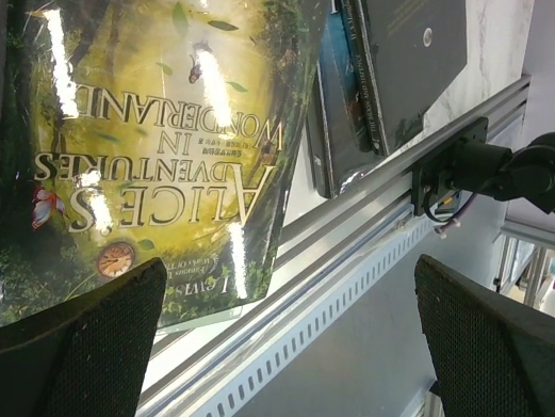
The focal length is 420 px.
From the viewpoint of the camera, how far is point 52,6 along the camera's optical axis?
0.134 meters

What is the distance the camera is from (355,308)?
0.456 meters

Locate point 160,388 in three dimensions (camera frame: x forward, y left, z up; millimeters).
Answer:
(283, 79, -122)

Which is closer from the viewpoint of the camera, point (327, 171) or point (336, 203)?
point (327, 171)

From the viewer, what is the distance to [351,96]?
31.0 centimetres

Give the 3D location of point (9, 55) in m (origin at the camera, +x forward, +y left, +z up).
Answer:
(0.131, 0.083, 0.047)

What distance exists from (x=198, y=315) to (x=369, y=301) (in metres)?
0.296

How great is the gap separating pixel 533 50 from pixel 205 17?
700 mm

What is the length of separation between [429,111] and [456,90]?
6.8 cm

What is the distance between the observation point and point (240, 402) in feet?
1.152

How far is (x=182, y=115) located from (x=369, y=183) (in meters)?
0.262

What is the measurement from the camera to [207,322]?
24.3 cm

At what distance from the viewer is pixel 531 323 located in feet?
0.272

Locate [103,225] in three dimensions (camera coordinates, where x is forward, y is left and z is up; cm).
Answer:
(17.0, 7.0, -0.7)

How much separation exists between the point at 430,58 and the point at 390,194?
0.488 ft

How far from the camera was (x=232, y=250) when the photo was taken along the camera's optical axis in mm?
229

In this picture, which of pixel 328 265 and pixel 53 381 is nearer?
pixel 53 381

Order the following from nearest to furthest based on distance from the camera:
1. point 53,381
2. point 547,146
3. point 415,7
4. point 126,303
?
1. point 53,381
2. point 126,303
3. point 415,7
4. point 547,146

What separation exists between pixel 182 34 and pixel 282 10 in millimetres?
59

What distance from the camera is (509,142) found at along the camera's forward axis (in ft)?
2.307

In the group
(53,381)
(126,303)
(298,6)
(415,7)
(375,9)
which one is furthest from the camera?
(415,7)

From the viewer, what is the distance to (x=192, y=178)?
19.5cm

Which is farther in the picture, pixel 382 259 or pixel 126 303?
pixel 382 259
